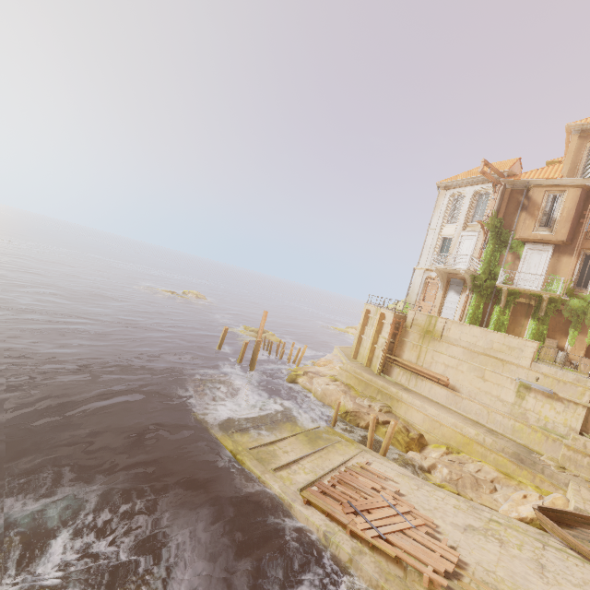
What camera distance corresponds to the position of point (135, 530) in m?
9.58

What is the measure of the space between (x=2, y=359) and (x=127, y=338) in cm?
974

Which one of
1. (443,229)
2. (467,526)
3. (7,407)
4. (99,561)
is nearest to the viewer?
(99,561)

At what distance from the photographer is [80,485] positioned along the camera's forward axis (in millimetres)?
10820

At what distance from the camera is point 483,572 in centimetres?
920

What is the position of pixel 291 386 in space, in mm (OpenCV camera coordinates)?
(-268, 7613, 24484)

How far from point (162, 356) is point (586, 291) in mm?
32236

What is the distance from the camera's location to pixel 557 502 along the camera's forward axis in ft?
40.5

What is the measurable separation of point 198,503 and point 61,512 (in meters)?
4.38

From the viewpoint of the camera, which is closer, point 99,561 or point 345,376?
point 99,561

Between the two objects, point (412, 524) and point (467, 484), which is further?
point (467, 484)

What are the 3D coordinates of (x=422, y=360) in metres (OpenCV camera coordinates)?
(9.30, 4.80, 21.48)

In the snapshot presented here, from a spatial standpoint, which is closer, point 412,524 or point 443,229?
point 412,524

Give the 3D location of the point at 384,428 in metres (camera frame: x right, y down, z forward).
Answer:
(5.80, 8.59, 19.03)

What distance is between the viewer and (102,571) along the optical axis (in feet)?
26.5

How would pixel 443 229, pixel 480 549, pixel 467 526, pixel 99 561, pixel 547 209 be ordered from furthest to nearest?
pixel 443 229, pixel 547 209, pixel 467 526, pixel 480 549, pixel 99 561

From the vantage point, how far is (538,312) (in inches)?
824

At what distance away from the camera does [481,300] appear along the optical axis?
2331 cm

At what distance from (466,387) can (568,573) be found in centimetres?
1020

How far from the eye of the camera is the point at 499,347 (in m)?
18.2

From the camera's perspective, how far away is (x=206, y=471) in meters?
13.0

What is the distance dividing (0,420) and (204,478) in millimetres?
9394

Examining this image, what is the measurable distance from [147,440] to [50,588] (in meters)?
7.16
